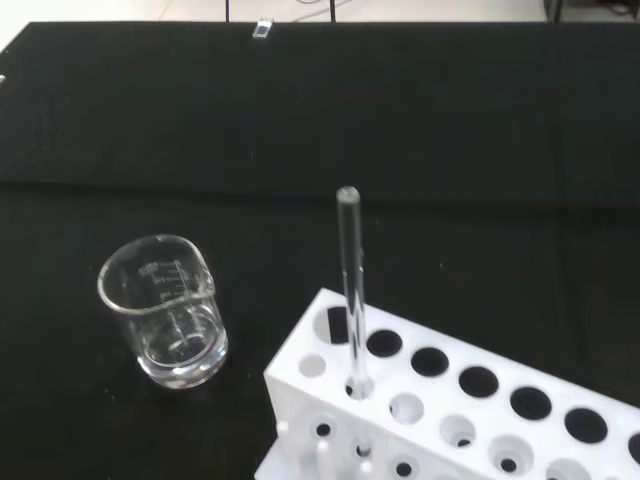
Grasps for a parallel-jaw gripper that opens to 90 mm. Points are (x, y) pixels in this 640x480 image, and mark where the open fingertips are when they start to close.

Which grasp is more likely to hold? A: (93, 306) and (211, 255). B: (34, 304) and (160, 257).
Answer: A

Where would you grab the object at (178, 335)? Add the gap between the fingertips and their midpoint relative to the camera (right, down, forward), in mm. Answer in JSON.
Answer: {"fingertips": [[97, 327], [223, 273]], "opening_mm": 90, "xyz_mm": [-110, 40, 419]}

